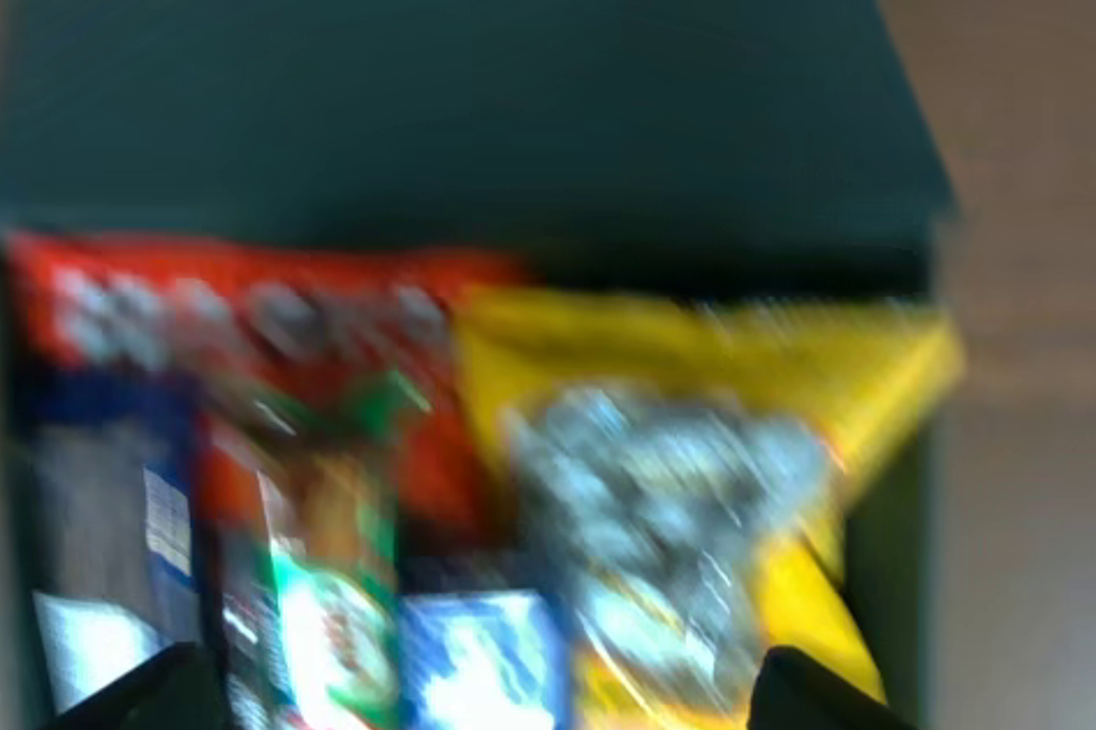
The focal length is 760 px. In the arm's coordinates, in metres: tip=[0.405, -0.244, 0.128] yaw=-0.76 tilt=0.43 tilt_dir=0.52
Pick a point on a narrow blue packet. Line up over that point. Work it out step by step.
Narrow blue packet: pixel (485, 668)
Where the gripper would land: (433, 564)
Gap right in the image ≈ 0.009 m
Gap up in the image ≈ -0.019 m
Image right, in the arm's axes = (cos(yaw), sin(yaw)) = (cos(-0.76), sin(-0.76)) = (0.725, -0.689)
Image up, in the arm's axes = (-sin(yaw), cos(yaw)) = (0.689, 0.725)
Move = gap right * image right + gap up * image up = 0.009 * (0.725, -0.689) + (-0.019) * (0.689, 0.725) = (-0.007, -0.020) m
Goal = tip + move = (0.405, -0.244) + (-0.007, -0.020) = (0.398, -0.264) m
Distance to move = sqrt((-0.007)^2 + (-0.020)^2) = 0.021 m
Lined up before moving (within 0.02 m)? 0.021 >= 0.02, so no
